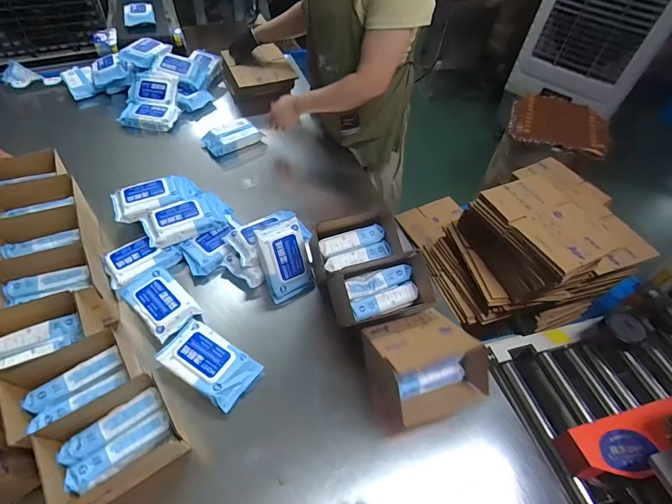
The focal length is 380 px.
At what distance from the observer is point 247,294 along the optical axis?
927 millimetres

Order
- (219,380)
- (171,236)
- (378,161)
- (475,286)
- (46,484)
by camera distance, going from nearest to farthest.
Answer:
(46,484), (219,380), (171,236), (475,286), (378,161)

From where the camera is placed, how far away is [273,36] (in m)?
1.478

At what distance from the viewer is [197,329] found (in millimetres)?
783

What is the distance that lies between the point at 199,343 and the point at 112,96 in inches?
47.58

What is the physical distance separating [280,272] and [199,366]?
25.6cm

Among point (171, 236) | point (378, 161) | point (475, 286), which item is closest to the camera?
point (171, 236)

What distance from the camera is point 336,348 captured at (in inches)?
33.09

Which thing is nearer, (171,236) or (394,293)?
(394,293)

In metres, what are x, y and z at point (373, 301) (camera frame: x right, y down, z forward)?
(0.072, 0.100, 0.774)

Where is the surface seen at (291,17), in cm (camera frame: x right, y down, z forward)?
(-16.8, -87.3, 142.9)

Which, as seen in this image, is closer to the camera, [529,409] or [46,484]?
[46,484]

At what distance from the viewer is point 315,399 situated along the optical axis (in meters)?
0.744

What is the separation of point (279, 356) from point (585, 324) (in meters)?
0.803

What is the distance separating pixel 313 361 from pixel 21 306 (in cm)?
55.5

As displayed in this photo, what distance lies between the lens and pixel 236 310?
866mm

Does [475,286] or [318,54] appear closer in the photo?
[475,286]

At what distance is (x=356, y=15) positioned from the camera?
3.327ft

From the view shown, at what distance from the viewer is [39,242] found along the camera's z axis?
78.4 cm

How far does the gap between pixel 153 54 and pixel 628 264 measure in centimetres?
177.6

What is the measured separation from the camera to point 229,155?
125.3cm

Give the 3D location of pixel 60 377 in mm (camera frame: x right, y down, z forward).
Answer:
(-450, 205, 611)

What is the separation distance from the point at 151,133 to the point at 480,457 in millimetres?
1350
